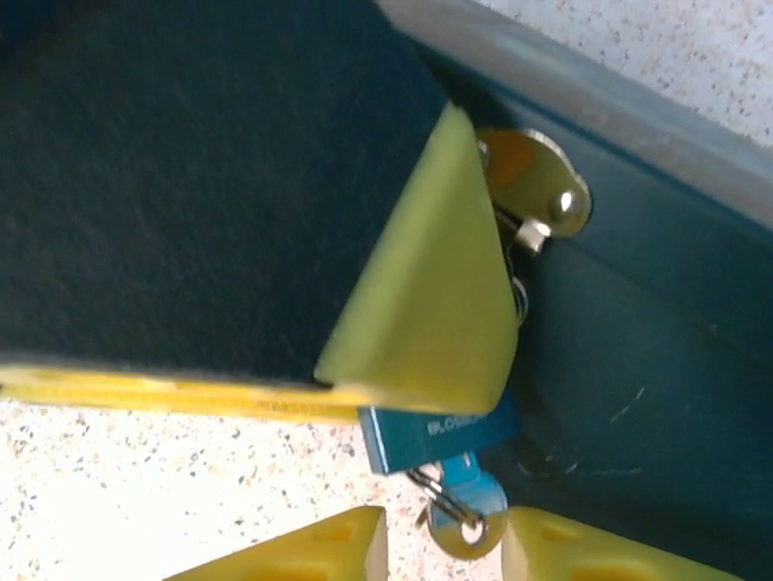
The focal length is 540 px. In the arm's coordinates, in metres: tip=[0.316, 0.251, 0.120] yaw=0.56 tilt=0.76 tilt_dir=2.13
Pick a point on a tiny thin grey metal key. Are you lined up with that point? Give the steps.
Tiny thin grey metal key: pixel (466, 518)
Spot straight below the gripper: (444, 532)
Offset right in the image ≈ 0.004 m
Offset up in the image ≈ 0.002 m
Image right, in the arm's axes = (cos(yaw), sin(yaw)) = (cos(0.56), sin(0.56)) = (0.847, 0.531)
Image up, in the arm's axes = (-sin(yaw), cos(yaw)) = (-0.531, 0.847)
Move = offset right × image right + offset up × image up = 0.004 × (0.847, 0.531) + 0.002 × (-0.531, 0.847) = (0.002, 0.004) m
New position = tip + move = (0.316, 0.251) + (0.002, 0.004) = (0.318, 0.255) m
Distance to move = √(0.002² + 0.004²) = 0.004 m
Lined up (within 0.02 m)? 0.004 < 0.02, so yes
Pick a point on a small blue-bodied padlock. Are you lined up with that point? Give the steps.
Small blue-bodied padlock: pixel (422, 435)
Spot straight below the gripper: (444, 532)
Offset right in the image ≈ -0.003 m
Offset up in the image ≈ 0.015 m
Image right, in the arm's axes = (cos(yaw), sin(yaw)) = (cos(0.56), sin(0.56)) = (0.847, 0.531)
Image up, in the arm's axes = (-sin(yaw), cos(yaw)) = (-0.531, 0.847)
Move = offset right × image right + offset up × image up = -0.003 × (0.847, 0.531) + 0.015 × (-0.531, 0.847) = (-0.011, 0.011) m
New position = tip + move = (0.316, 0.251) + (-0.011, 0.011) = (0.305, 0.262) m
Distance to move = √((-0.011)² + 0.011²) = 0.016 m
Lined up (within 0.02 m)? 0.016 < 0.02, so yes
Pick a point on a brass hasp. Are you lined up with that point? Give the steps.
Brass hasp: pixel (544, 192)
Spot straight below the gripper: (444, 532)
Offset right in the image ≈ 0.015 m
Offset up in the image ≈ 0.048 m
Image right, in the arm's axes = (cos(yaw), sin(yaw)) = (cos(0.56), sin(0.56)) = (0.847, 0.531)
Image up, in the arm's axes = (-sin(yaw), cos(yaw)) = (-0.531, 0.847)
Move = offset right × image right + offset up × image up = 0.015 × (0.847, 0.531) + 0.048 × (-0.531, 0.847) = (-0.013, 0.049) m
New position = tip + move = (0.316, 0.251) + (-0.013, 0.049) = (0.303, 0.300) m
Distance to move = √((-0.013)² + 0.049²) = 0.051 m
Lined up (within 0.02 m)? 0.051 ≥ 0.02, so no
